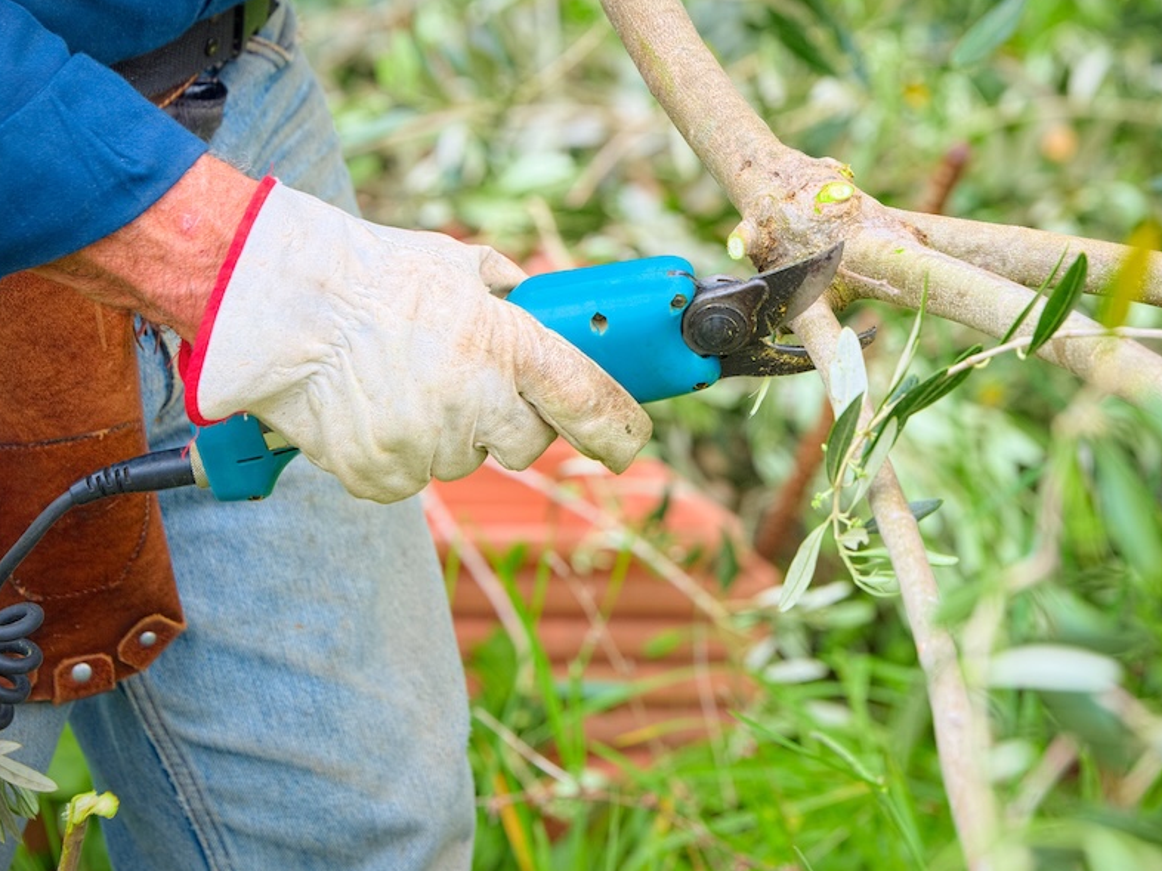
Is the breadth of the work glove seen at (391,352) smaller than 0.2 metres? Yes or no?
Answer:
Yes.
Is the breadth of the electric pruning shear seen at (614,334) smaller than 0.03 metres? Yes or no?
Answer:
No.
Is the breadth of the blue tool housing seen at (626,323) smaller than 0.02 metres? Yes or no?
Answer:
No.
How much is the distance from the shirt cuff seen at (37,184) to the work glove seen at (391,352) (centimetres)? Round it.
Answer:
About 15 centimetres.
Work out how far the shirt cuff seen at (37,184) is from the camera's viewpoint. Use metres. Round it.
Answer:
About 0.70 metres.
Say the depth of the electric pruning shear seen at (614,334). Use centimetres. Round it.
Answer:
About 78 centimetres.
